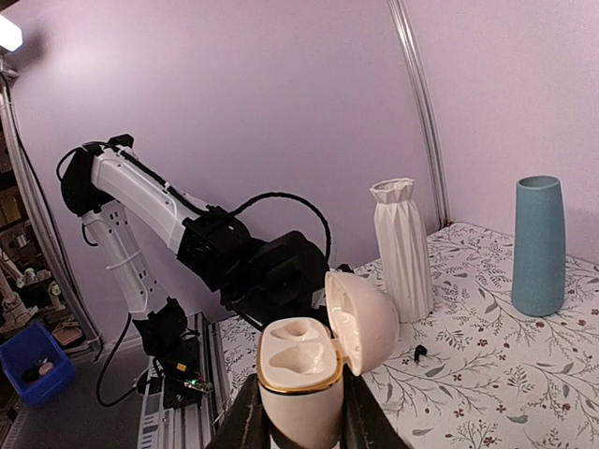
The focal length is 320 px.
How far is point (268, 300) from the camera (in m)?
0.368
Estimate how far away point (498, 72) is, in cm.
54.7
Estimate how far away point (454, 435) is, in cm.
28.7
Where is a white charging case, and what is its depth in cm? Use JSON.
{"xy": [300, 362], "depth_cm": 7.7}
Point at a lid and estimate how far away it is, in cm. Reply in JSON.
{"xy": [362, 313], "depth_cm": 7.8}
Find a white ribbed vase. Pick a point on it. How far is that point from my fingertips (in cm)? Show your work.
Where the fingertips would meet: pixel (304, 386), depth ≈ 9.3 cm
White ribbed vase: pixel (398, 220), depth ≈ 46.2 cm
Forward = object depth − fingertip depth = 46.2 − 9.3 = 36.9 cm
Right of the fingertips ≈ 14.4 cm
Down from the fingertips ≈ -5.7 cm
Distance = √(forward² + right² + down²) = √(36.9² + 14.4² + (-5.7)²) = 40.0 cm
